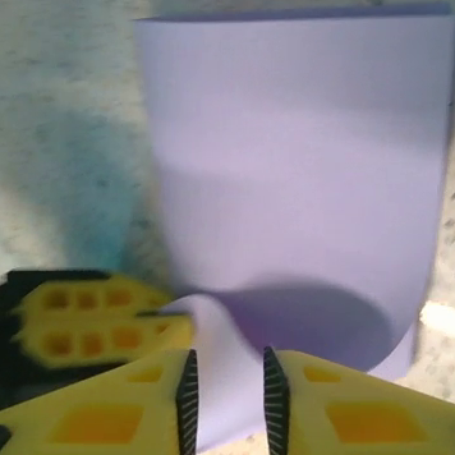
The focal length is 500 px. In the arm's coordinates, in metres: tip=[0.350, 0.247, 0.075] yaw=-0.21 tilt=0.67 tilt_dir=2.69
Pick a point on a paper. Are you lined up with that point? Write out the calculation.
Paper: pixel (300, 122)
Going straight down, the gripper lands at: (373, 249)
Offset right in the image ~ -0.024 m
Offset up in the image ~ 0.035 m
Image right, in the arm's axes = (cos(yaw), sin(yaw)) = (cos(-0.21), sin(-0.21)) = (0.978, -0.208)
Image up, in the arm's axes = (-sin(yaw), cos(yaw)) = (0.208, 0.978)
Move = offset right * image right + offset up * image up = -0.024 * (0.978, -0.208) + 0.035 * (0.208, 0.978) = (-0.016, 0.039) m
Goal = tip + move = (0.350, 0.247) + (-0.016, 0.039) = (0.334, 0.286) m
Length of the move = sqrt((-0.016)**2 + 0.039**2) = 0.042 m
Lined up (within 0.02 m)? 0.042 >= 0.02, so no
